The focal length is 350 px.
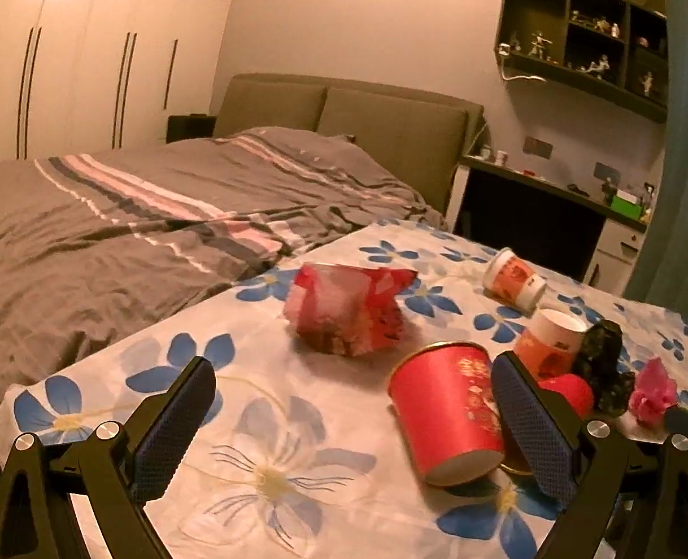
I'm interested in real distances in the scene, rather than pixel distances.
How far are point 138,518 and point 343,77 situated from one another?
7.827 ft

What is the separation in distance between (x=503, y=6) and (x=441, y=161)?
0.970 m

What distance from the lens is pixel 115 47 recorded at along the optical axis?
1563 mm

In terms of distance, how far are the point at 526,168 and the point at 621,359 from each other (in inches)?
66.29

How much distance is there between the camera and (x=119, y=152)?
148.0cm

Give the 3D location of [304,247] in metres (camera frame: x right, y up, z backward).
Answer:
(-0.099, 0.079, -0.854)

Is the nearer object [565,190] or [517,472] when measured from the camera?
[517,472]

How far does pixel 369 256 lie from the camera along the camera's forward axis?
1.739 feet

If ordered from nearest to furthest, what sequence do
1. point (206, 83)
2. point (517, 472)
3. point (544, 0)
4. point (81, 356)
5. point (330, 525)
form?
1. point (330, 525)
2. point (517, 472)
3. point (81, 356)
4. point (544, 0)
5. point (206, 83)

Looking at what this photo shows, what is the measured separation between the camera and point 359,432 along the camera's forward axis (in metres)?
0.225

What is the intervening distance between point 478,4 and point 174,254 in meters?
2.123

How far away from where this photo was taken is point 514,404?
0.306 ft

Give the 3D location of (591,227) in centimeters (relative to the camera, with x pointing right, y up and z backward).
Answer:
(110.0, 21.9, -123.8)

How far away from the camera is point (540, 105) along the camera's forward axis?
5.072 ft

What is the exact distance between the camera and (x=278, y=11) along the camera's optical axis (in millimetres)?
2023

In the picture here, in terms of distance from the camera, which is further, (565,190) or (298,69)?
(298,69)

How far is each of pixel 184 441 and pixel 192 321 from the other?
23.8 centimetres

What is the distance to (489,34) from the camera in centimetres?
150.8

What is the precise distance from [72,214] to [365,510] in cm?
95.8

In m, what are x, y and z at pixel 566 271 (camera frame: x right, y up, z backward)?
(1.044, 0.026, -1.377)

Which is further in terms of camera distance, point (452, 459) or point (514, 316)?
point (514, 316)

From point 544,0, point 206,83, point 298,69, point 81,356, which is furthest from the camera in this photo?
point 206,83

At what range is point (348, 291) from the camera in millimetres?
278
